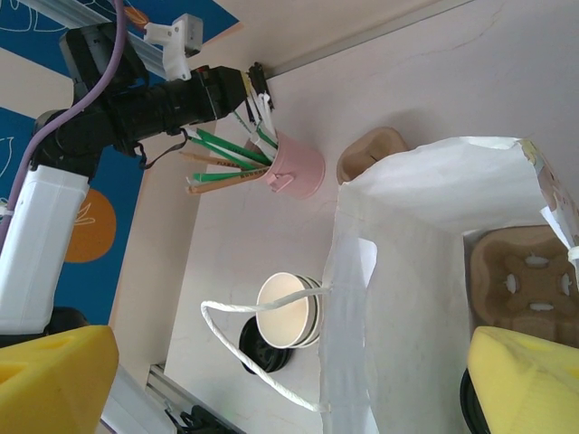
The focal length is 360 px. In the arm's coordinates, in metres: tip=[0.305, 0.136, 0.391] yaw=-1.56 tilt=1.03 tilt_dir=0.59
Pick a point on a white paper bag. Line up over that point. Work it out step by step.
White paper bag: pixel (398, 271)
Going straight down, the gripper lands at: (543, 341)
Gap right in the picture ≈ -0.066 m
Gap up in the picture ≈ 0.056 m
Picture right, in the arm's axes = (cos(yaw), sin(yaw)) = (cos(-1.56), sin(-1.56)) = (0.011, -1.000)
Picture up, in the arm's axes = (-sin(yaw), cos(yaw)) = (1.000, 0.011)
Move = gap right * picture right + gap up * picture up = -0.066 * (0.011, -1.000) + 0.056 * (1.000, 0.011) = (0.055, 0.067) m
Goal = tip + move = (0.305, 0.136) + (0.055, 0.067) = (0.360, 0.203) m
Distance to move = sqrt(0.055^2 + 0.067^2) = 0.087 m
Already lined up (within 0.02 m)? 0.087 >= 0.02, so no
